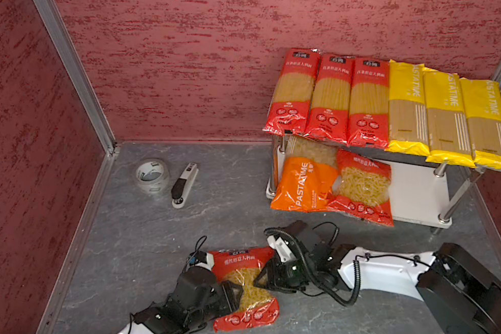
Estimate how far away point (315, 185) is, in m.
0.990
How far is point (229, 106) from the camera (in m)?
1.150
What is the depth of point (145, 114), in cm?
117.9
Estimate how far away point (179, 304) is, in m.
0.659
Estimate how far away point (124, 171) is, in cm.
116.0
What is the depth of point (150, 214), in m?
1.059
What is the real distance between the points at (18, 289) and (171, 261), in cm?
33.8
